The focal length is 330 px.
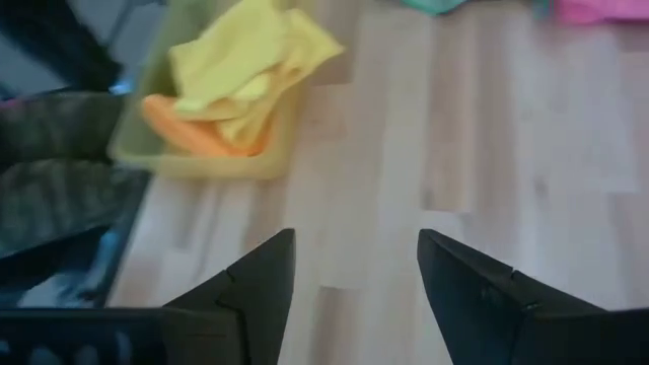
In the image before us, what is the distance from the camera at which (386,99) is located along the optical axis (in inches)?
14.33

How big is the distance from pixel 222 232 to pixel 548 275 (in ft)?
0.997

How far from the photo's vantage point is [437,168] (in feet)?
1.051

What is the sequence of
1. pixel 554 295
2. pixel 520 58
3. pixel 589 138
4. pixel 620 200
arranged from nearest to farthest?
pixel 554 295, pixel 620 200, pixel 589 138, pixel 520 58

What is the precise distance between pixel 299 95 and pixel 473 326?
341 millimetres

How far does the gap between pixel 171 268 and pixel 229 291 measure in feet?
1.073

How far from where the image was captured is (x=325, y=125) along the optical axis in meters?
0.371

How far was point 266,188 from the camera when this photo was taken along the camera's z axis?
0.358m

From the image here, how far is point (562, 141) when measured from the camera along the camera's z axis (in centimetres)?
30.1

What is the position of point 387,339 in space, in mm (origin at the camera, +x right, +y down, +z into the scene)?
(51, 129, 274)

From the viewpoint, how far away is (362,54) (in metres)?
0.397

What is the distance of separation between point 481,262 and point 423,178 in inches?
9.79

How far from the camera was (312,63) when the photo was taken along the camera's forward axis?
1.045 feet

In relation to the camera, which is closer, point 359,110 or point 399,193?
point 399,193

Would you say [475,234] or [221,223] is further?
[221,223]

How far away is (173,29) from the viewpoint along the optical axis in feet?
1.381

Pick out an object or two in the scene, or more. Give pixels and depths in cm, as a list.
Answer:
- translucent yellow tray (193, 160): 32.6 cm

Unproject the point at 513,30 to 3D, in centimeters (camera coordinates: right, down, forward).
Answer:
(20.5, -17.0, 35.9)
